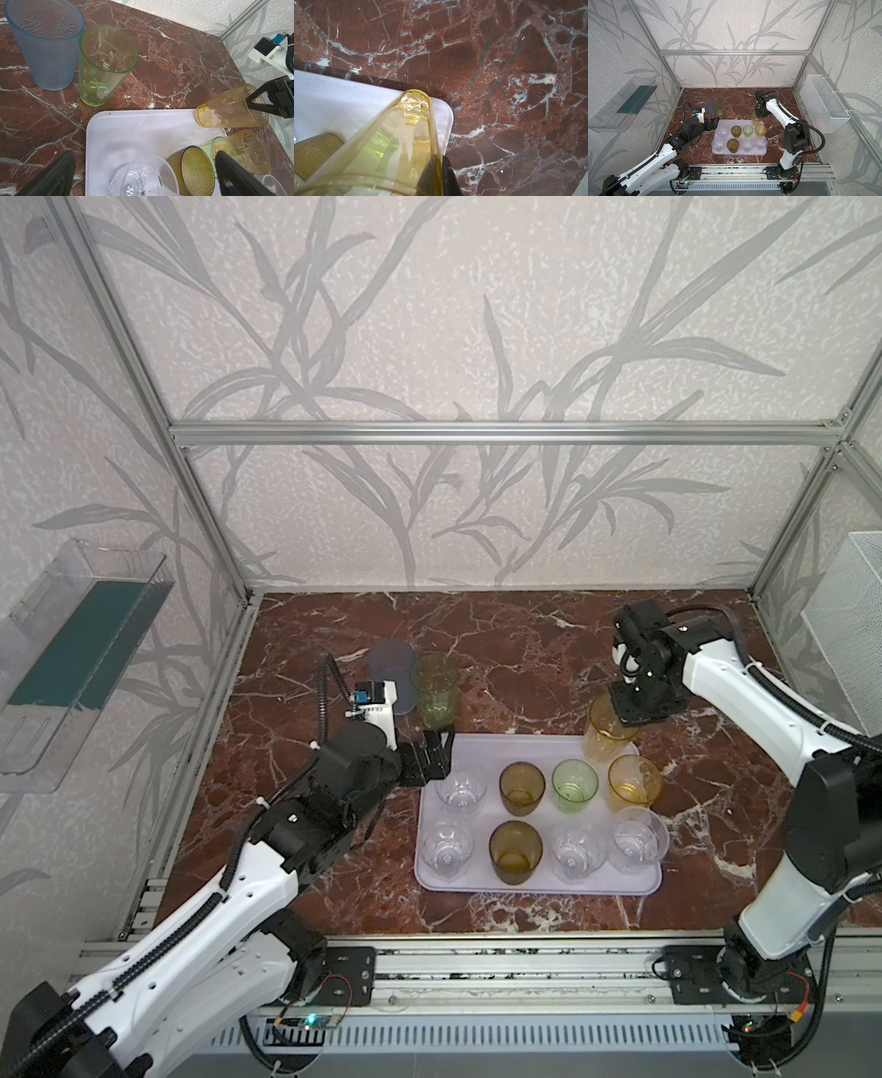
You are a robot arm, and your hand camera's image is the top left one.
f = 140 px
From this vantage point, how far off is the pale lilac tray near (131, 129)?
296 millimeters.

how much left or right till im lined up with the pale lilac tray near (131, 129)
Left 31 millimeters.

